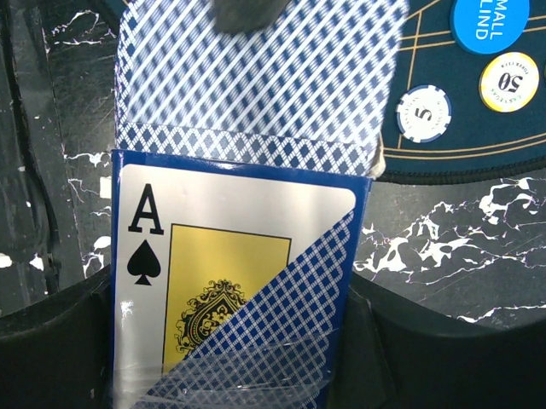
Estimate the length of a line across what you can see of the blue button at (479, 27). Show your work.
Real size: about 4.9 cm
Endpoints: (451, 27), (524, 27)
Size in pixels = 524 - 451 = 73 px
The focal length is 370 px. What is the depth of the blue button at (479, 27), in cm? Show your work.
Distance from the camera = focal length * real size / size in pixels = 370 * 4.9 / 73 = 24.8 cm
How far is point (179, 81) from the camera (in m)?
0.09
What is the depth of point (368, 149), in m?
0.09
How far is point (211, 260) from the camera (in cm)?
9.5
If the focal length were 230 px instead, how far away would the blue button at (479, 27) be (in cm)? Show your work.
Distance from the camera = focal length * real size / size in pixels = 230 * 4.9 / 73 = 15.4 cm
